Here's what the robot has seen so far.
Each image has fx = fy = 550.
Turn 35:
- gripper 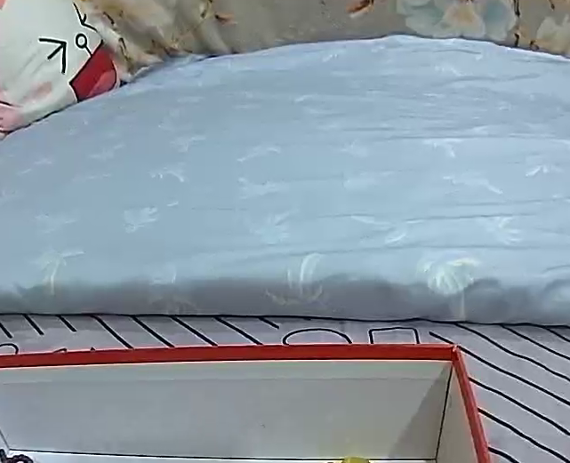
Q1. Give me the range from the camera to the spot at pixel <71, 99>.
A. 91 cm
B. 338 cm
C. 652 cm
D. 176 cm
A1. A.

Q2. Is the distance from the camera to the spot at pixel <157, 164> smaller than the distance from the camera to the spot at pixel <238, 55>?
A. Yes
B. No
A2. A.

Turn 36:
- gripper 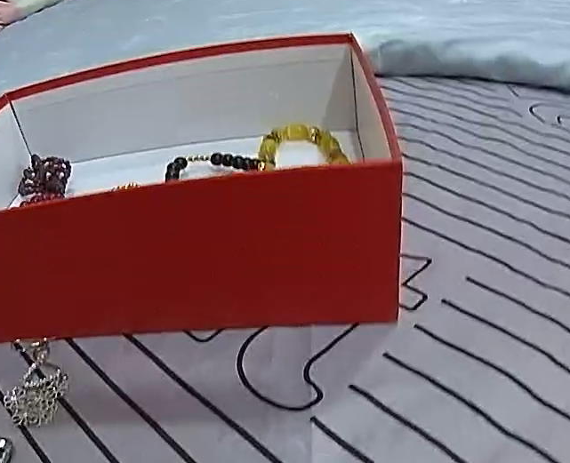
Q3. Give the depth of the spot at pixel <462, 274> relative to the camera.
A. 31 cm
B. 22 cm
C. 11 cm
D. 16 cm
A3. B.

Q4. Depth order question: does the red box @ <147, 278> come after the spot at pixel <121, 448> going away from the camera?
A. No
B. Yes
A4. B.

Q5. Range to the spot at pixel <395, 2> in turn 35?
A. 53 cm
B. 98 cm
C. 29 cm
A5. B.

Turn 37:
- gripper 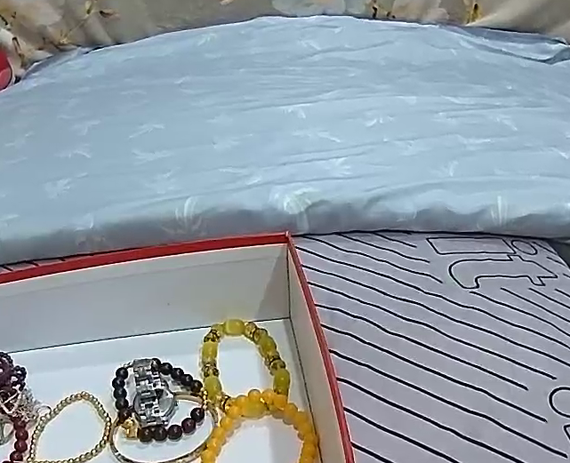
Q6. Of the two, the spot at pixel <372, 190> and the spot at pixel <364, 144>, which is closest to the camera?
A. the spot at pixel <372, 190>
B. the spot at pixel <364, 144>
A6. A.

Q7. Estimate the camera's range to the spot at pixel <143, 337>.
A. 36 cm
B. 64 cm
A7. A.

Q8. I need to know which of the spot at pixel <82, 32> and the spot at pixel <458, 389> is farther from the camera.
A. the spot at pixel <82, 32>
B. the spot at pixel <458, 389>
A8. A.

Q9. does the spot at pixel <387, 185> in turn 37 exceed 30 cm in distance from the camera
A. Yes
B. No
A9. A.

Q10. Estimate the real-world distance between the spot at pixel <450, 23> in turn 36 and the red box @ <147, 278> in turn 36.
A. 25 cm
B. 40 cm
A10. B.

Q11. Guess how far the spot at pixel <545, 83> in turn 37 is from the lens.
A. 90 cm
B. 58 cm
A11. A.

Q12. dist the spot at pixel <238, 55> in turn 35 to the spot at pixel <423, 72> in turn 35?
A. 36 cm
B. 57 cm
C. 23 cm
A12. A.

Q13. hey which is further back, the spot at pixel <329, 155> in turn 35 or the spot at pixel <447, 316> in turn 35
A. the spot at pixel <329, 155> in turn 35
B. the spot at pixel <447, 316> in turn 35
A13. A.

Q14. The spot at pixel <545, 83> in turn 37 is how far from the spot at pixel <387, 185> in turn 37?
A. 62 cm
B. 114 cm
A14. A.

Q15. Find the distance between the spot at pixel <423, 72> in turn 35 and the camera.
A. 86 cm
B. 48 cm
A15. A.

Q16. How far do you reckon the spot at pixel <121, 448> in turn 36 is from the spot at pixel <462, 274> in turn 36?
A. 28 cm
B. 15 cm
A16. B.

